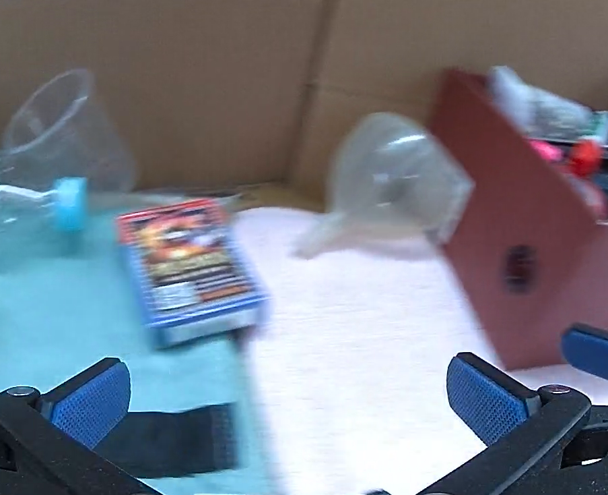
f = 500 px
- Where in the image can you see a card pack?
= (193,271)
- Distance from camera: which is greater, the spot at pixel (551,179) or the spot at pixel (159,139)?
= spot at pixel (159,139)
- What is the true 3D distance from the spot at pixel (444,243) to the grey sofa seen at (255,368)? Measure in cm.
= Not in this picture
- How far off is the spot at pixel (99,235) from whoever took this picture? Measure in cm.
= 28.2
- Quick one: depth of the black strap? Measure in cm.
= 19.1
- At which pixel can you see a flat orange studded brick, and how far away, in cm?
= Not found
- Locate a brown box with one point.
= (573,268)
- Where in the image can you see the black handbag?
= No black handbag visible
